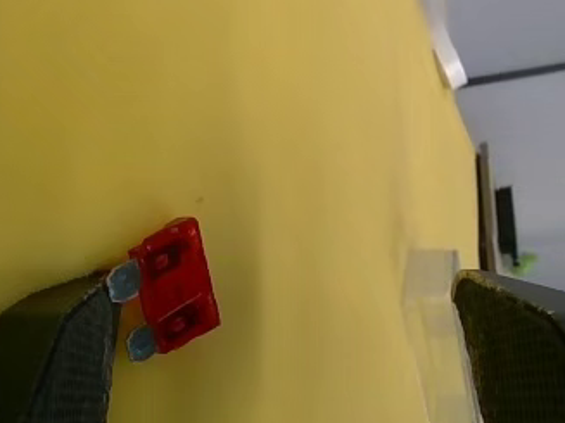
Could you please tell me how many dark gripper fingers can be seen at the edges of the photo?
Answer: Two gripper fingers.
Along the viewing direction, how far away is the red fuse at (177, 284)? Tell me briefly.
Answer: Approximately 10.8 cm.
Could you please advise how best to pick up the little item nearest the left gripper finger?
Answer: Please grip it gently by its sides, as it is small and could easily slip.
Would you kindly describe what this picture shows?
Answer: A small red object with two greyish-blue ends lies on a yellow surface near a dark gripper finger, with a pale, clear-looking item and some blurry objects off to the right.
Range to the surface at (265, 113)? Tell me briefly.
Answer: 17.6 cm.
